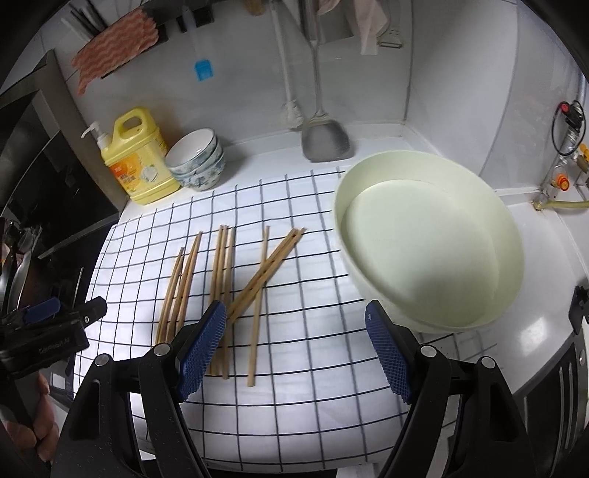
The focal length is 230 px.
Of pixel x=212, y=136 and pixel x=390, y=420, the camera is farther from pixel x=212, y=136.
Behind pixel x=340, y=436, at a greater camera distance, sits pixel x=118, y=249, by 200 millimeters.
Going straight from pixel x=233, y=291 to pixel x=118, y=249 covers 317 millimeters.
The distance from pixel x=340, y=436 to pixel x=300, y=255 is 249 millimeters.
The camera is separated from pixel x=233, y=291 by 309 millimeters.
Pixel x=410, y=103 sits 402 millimeters from the camera.
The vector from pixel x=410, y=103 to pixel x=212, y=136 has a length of 453 millimeters.
